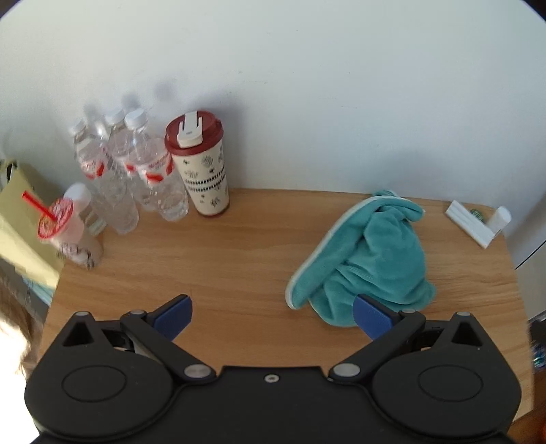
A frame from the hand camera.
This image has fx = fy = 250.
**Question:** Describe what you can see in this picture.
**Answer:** A wooden table against a pale wall holds a crumpled teal cloth, some clear plastic bottles, a patterned cup with a dark red lid and a few other small items, with the black gripper in the foreground.

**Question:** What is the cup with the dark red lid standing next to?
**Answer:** It is standing next to the clear plastic bottles.

**Question:** How far back from the lens is the point at (305, 285) (metres)? Tell me briefly.
**Answer:** Depth: 0.342 metres.

